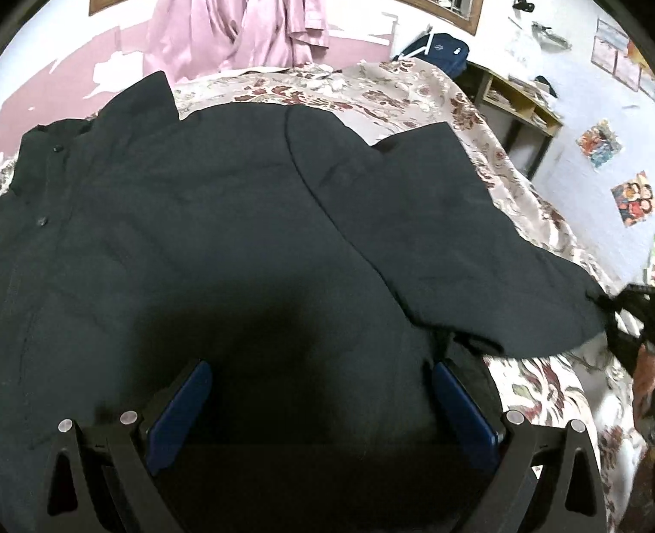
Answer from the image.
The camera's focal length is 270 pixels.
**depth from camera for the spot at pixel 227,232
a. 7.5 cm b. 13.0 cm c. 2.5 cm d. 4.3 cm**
b

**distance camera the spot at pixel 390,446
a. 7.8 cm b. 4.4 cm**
a

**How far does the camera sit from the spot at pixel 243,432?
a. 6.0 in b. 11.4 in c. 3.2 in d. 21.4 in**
c

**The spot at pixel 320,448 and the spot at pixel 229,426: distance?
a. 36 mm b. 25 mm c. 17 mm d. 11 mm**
a

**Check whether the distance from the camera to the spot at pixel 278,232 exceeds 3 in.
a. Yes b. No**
a

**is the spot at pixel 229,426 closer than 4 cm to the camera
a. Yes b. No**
b

